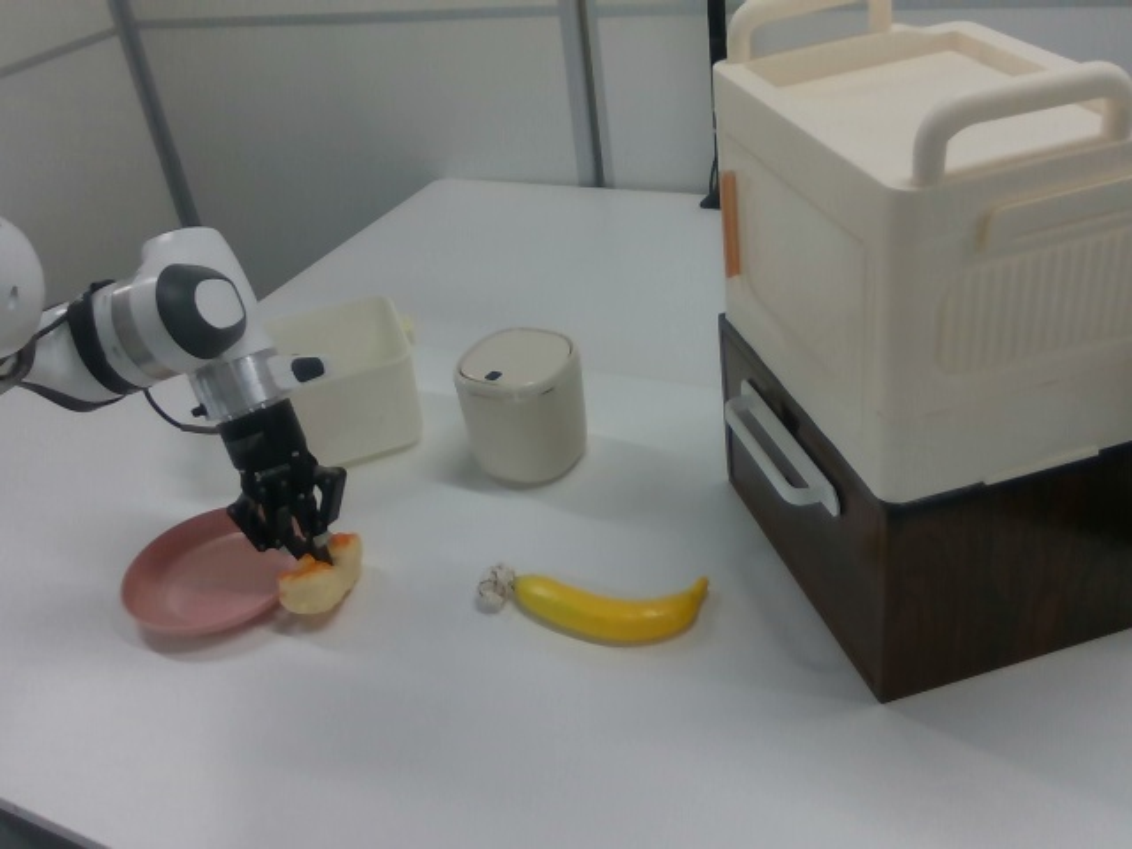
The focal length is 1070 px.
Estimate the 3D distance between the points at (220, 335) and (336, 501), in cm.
21.1
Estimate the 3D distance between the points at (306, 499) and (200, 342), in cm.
20.7
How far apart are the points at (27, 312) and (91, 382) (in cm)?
21.8
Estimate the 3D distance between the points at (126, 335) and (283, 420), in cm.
18.0
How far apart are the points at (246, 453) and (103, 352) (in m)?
0.168
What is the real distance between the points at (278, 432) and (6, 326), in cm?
34.1
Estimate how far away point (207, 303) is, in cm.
94.9
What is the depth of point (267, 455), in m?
1.040
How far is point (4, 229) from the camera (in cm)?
72.9
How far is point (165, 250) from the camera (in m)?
0.984
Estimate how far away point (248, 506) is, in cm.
109.3
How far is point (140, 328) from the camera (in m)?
0.919
